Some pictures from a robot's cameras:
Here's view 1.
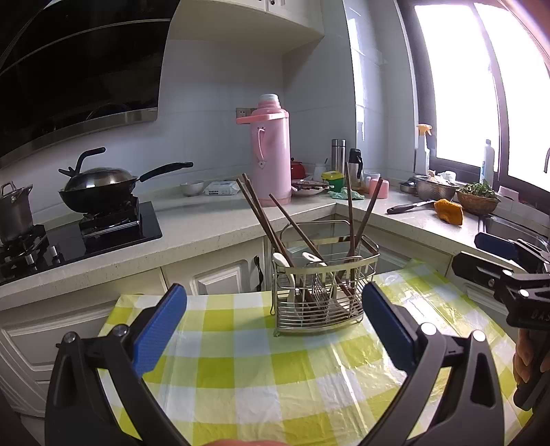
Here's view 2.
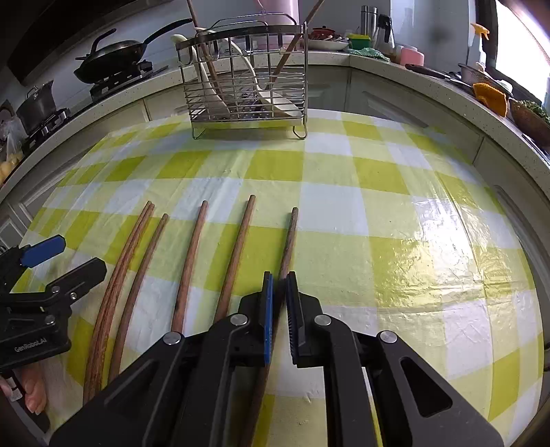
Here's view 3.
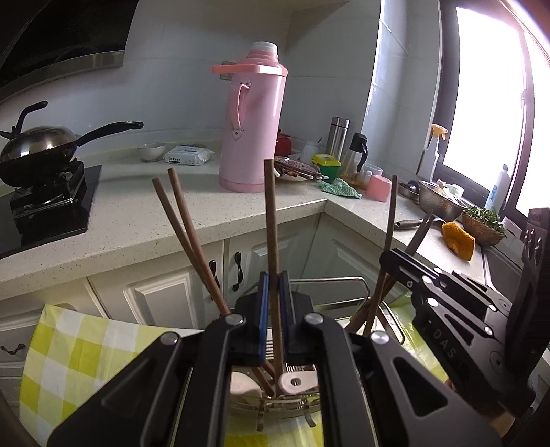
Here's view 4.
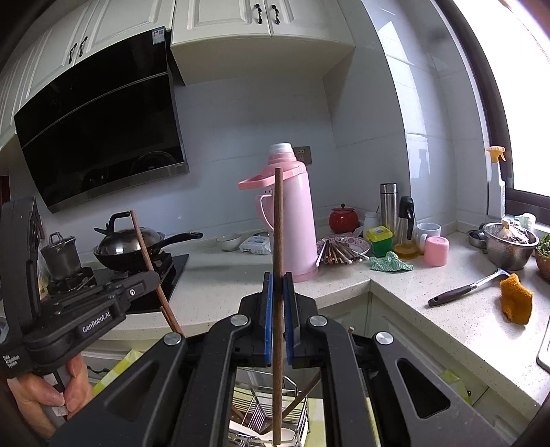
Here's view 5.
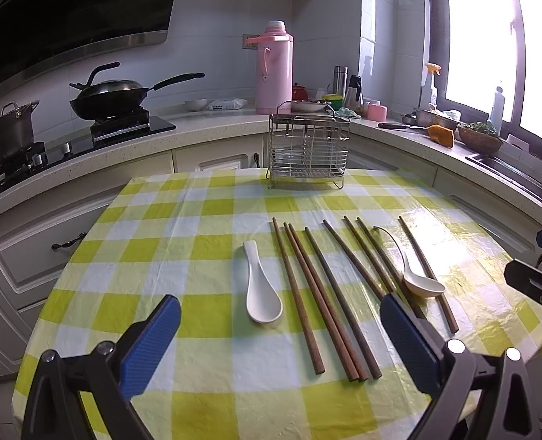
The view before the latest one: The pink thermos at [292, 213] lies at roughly 21.1 inches from the camera.
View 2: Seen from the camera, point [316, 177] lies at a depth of 8.0 inches.
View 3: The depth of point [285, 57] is 32.1 inches.
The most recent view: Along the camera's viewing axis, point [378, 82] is 39.5 inches out.
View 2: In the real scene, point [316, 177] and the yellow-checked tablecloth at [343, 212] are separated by 2.0 inches, point to point.
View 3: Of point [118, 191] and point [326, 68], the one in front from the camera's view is point [118, 191].
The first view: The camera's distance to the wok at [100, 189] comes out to 17.4 inches.
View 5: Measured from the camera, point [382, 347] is 7.8 inches away.
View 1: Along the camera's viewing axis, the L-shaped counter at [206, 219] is 23.4 inches out.
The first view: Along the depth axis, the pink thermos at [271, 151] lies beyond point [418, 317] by 12.2 inches.
